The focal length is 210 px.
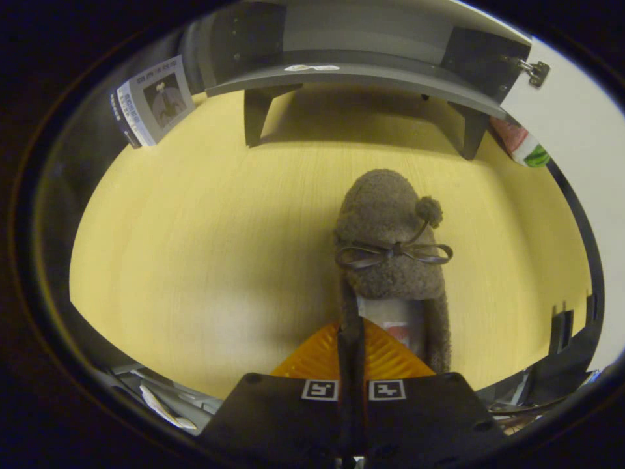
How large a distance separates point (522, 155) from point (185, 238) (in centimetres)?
53.4

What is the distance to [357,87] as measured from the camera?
1.089ft

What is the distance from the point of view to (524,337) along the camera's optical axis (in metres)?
0.131

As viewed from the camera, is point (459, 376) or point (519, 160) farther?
point (519, 160)

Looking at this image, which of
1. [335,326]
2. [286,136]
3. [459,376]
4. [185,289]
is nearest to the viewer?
[459,376]

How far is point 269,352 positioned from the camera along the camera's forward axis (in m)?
0.165

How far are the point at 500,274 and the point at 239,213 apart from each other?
0.308 m

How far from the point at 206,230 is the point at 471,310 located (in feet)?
0.981

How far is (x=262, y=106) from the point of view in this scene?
8.85 inches

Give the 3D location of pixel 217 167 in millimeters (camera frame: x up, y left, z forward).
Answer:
(101, 131, 254)

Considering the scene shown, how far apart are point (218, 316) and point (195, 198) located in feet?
0.515

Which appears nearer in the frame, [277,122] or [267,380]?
[267,380]

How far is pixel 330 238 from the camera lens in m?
0.206

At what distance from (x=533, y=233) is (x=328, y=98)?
1.410 feet

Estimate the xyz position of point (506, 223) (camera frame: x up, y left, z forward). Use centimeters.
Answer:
(2.2, -25.9, 20.0)

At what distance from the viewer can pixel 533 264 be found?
170 millimetres

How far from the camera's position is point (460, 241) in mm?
194

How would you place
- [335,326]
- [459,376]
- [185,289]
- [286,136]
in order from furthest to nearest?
[286,136] > [185,289] > [335,326] > [459,376]

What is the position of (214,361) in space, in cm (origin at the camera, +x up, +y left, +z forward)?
(-14.0, 10.9, 16.2)

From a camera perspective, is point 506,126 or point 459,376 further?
point 506,126

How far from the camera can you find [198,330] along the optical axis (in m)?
0.175

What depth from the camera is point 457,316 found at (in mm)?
161
